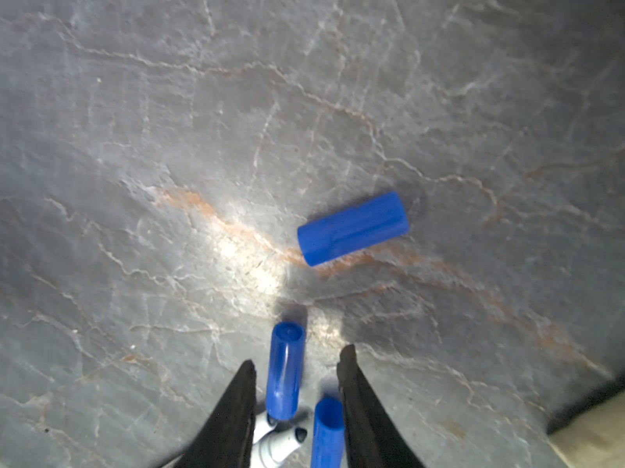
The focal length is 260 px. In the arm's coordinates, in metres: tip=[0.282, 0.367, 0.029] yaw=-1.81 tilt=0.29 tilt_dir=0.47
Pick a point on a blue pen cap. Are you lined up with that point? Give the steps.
Blue pen cap: pixel (375, 221)
Spot straight below the gripper: (298, 361)
Offset right in the picture: about 0.025 m
Offset up in the picture: about 0.052 m
Picture right, in the arm's axes = (cos(yaw), sin(yaw)) = (cos(-1.81), sin(-1.81)) = (-0.237, -0.972)
Picture up, in the arm's axes = (-sin(yaw), cos(yaw)) = (0.972, -0.237)
Move = offset right * picture right + offset up * picture up = 0.025 * (-0.237, -0.972) + 0.052 * (0.972, -0.237) = (0.045, -0.037) m
New position = tip + move = (0.282, 0.367) + (0.045, -0.037) = (0.327, 0.330) m
Length of the move = sqrt(0.045^2 + (-0.037)^2) = 0.058 m
Lined up (within 0.02 m)? 0.058 >= 0.02, so no
